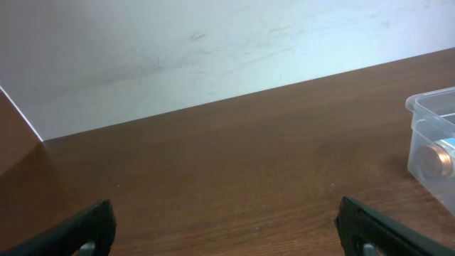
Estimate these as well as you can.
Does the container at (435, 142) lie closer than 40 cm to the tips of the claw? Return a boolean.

True

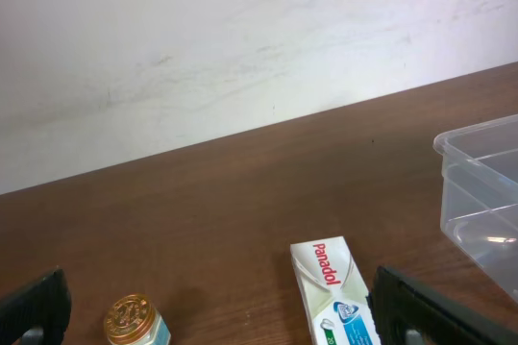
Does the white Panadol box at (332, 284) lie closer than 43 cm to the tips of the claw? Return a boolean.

True

